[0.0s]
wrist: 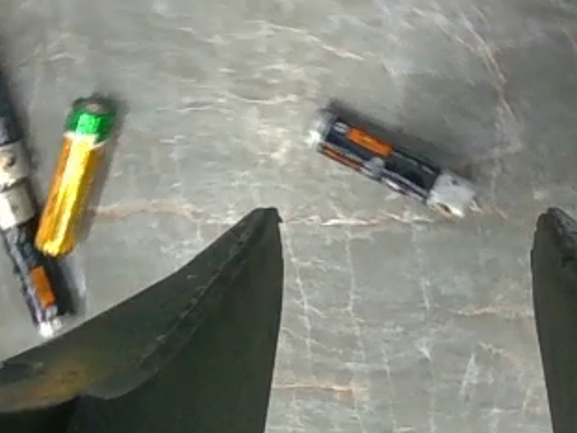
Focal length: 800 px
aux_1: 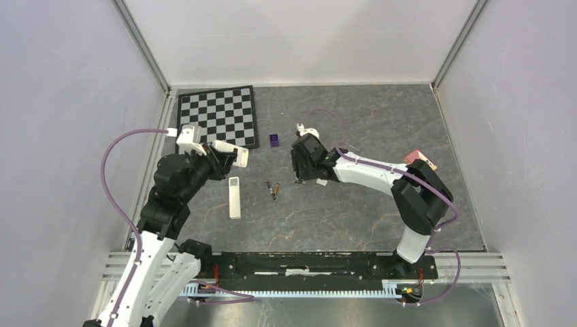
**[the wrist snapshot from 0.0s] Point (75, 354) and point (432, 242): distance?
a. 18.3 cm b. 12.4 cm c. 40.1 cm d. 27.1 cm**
b.

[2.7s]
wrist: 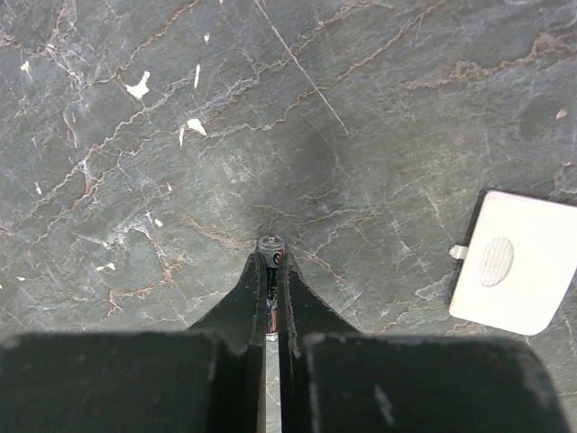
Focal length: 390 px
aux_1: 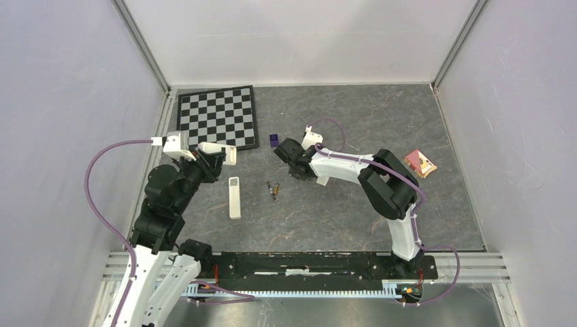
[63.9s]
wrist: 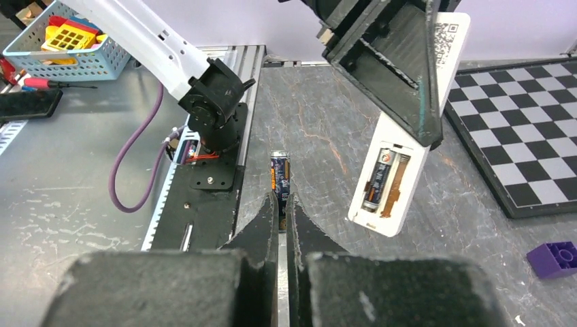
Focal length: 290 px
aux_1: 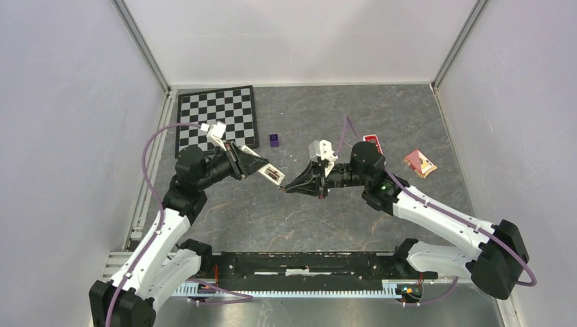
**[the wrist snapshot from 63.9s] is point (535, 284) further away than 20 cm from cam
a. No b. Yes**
b.

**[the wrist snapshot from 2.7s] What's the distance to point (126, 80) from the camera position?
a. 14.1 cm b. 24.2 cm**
a.

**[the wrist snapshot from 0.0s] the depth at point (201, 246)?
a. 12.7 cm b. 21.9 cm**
b.

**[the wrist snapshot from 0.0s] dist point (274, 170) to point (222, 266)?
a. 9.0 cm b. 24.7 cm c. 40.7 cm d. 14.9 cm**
a.

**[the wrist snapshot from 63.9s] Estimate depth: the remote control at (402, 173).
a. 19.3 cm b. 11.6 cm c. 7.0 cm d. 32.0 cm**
a.

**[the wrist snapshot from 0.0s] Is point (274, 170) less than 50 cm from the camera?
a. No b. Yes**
b.

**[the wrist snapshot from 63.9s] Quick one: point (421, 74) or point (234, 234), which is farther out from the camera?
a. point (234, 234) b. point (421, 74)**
a.

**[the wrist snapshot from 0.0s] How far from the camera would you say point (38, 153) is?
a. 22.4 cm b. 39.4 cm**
a.

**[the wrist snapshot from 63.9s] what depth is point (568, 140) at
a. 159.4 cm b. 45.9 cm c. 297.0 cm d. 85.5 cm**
b.

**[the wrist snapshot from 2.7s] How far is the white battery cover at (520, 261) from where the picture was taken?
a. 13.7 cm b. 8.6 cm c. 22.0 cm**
a.

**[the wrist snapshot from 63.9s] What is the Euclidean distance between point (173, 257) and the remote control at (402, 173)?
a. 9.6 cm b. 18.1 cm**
b.

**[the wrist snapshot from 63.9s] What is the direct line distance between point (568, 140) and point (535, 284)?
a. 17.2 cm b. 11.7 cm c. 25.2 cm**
c.

